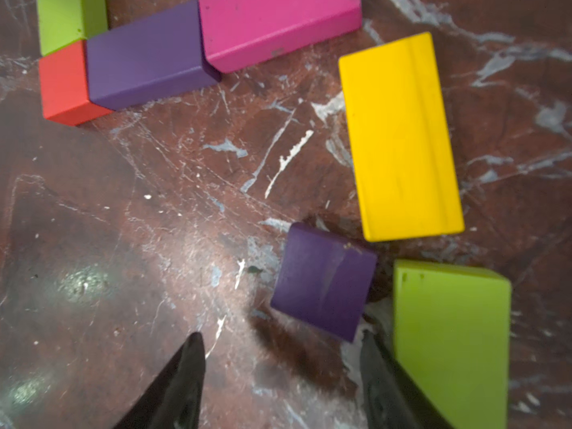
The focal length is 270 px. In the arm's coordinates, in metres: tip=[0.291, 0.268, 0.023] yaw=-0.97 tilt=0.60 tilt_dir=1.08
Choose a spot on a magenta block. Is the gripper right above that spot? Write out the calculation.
Magenta block: pixel (278, 4)
Where the gripper would land: (293, 325)
Offset right in the image ≈ -0.001 m
Offset up in the image ≈ 0.113 m
Image right, in the arm's axes = (cos(yaw), sin(yaw)) = (cos(-0.97), sin(-0.97)) = (0.565, -0.825)
Image up, in the arm's axes = (-sin(yaw), cos(yaw)) = (0.825, 0.565)
Move = offset right × image right + offset up × image up = -0.001 × (0.565, -0.825) + 0.113 × (0.825, 0.565) = (0.093, 0.065) m
Target = tip + move = (0.291, 0.268) + (0.093, 0.065) = (0.384, 0.333) m
Length of the move = √(0.093² + 0.065²) = 0.113 m
Lined up (within 0.02 m)? 0.113 ≥ 0.02, so no
